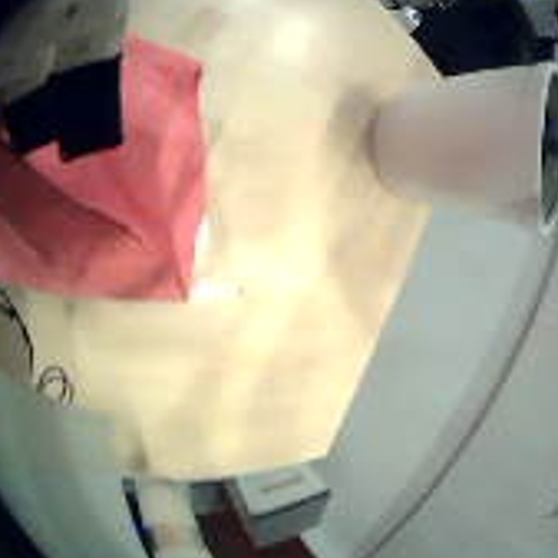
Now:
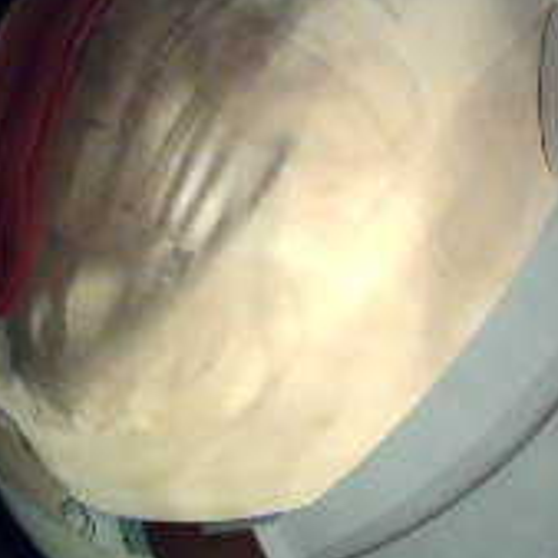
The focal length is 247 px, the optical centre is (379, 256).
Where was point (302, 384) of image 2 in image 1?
[290, 335]
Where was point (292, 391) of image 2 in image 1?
[286, 339]
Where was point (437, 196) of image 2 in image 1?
[326, 244]
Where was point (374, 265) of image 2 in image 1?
[306, 277]
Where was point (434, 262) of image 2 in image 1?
[336, 270]
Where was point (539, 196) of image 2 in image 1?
[404, 217]
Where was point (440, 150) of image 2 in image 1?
[320, 227]
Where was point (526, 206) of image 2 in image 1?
[393, 227]
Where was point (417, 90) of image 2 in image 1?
[302, 211]
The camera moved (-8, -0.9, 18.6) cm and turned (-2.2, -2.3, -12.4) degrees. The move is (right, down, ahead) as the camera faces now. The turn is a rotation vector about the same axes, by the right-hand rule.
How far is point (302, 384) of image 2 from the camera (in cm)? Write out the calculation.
In image 1: (290, 335)
Lens distortion: too large to triangulate
Depth by eye ~ 13.3 cm
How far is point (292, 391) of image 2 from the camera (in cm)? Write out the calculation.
In image 1: (286, 339)
Lens distortion: too large to triangulate
Depth by eye ~ 13.1 cm
